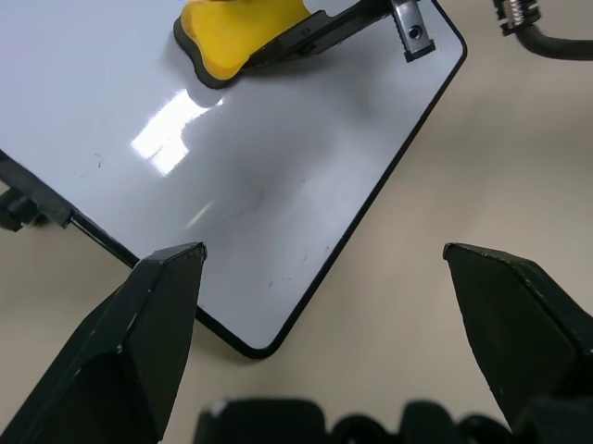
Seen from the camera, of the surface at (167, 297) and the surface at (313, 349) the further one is the surface at (313, 349).
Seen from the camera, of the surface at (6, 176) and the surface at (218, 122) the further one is the surface at (218, 122).
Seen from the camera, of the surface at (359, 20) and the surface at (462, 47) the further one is the surface at (462, 47).
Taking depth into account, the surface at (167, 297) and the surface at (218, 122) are 4.9 in apart.
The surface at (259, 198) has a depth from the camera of 7.2 in.
